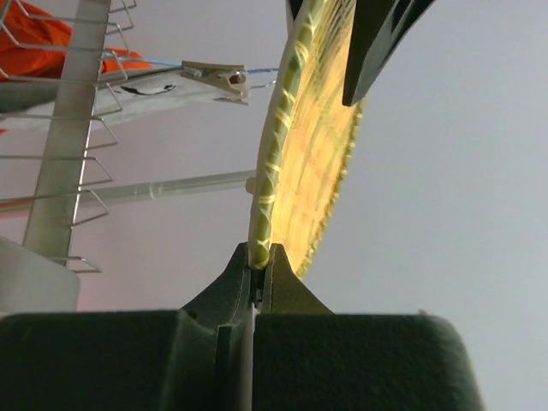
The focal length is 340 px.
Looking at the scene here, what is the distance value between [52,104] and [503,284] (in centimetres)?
74.1

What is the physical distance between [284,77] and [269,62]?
60.7cm

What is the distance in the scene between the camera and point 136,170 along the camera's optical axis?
24.28 inches

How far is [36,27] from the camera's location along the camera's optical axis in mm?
291

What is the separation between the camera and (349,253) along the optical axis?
2.030 ft

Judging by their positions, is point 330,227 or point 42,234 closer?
point 42,234

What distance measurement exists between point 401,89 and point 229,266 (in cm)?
63.7

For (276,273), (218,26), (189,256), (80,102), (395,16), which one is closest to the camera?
(276,273)

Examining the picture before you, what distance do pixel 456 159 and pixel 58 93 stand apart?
63.8 centimetres

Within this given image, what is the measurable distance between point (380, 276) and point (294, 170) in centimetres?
51.8

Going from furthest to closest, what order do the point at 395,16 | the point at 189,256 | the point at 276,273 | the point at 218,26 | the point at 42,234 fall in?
the point at 218,26
the point at 189,256
the point at 42,234
the point at 395,16
the point at 276,273

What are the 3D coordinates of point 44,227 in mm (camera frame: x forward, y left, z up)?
(204, 142, -12)

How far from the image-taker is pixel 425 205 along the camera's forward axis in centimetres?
62.7

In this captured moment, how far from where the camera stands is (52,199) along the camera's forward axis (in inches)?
8.36

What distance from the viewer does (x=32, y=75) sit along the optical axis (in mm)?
288

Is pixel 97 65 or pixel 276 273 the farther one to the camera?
pixel 97 65

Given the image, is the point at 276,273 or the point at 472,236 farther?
the point at 472,236

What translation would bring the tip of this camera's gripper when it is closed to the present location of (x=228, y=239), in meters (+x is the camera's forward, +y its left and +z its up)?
(0.470, 0.082, -0.039)

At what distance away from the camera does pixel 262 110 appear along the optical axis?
64.6 centimetres

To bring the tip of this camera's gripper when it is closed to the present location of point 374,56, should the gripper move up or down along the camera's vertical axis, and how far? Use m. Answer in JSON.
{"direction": "up", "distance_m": 0.089}

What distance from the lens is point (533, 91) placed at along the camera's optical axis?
655 mm

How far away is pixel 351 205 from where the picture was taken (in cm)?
62.5

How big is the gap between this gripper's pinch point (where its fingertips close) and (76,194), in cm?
14.4

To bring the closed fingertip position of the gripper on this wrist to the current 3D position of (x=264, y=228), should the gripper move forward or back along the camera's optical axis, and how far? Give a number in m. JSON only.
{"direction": "back", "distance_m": 0.045}

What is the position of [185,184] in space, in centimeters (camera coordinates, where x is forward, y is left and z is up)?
(41.1, 11.1, 2.8)

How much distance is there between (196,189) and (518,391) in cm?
67.6

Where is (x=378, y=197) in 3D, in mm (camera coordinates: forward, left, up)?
(628, -190, 19)
